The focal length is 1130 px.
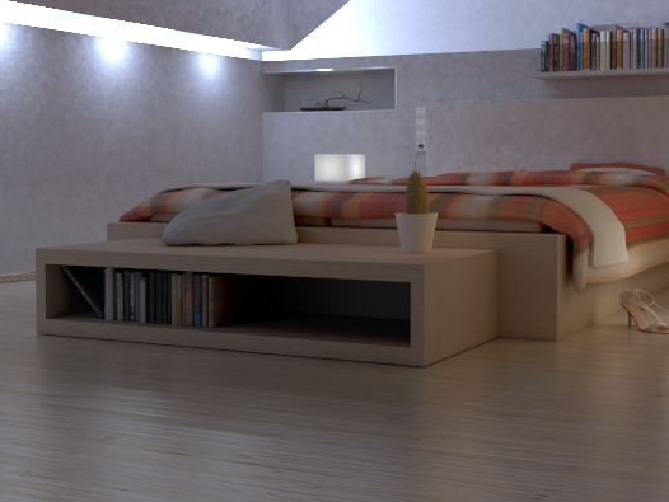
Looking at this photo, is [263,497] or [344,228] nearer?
[263,497]

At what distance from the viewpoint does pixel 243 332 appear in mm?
3680

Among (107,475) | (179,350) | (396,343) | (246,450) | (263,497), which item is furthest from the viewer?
(179,350)

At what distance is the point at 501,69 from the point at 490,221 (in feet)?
10.4

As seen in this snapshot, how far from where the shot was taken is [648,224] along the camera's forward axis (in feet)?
15.5

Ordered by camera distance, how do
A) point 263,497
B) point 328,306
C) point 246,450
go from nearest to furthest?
point 263,497, point 246,450, point 328,306

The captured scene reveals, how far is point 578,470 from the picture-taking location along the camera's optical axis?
2.21 m

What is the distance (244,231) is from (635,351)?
1.44 metres

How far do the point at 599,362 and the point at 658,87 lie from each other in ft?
11.7

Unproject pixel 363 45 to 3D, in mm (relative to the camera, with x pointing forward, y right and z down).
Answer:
(7428, 190, -1365)

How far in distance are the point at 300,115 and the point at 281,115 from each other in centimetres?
15

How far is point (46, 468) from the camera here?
2282mm

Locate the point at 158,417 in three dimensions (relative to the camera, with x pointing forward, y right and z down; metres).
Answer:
(2.72, -0.42, 0.40)

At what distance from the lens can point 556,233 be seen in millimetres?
3931

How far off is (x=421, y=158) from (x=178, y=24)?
1786 millimetres

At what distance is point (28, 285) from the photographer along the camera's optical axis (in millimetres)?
5640

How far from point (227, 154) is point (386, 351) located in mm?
4262

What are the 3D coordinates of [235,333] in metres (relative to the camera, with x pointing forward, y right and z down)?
(3.65, -0.32, 0.26)

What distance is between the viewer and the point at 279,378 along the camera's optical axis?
320cm

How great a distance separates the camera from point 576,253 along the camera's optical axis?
12.6 feet

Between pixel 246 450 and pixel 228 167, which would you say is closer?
pixel 246 450

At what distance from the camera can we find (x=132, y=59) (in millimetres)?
6566

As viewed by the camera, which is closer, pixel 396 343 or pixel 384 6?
pixel 396 343
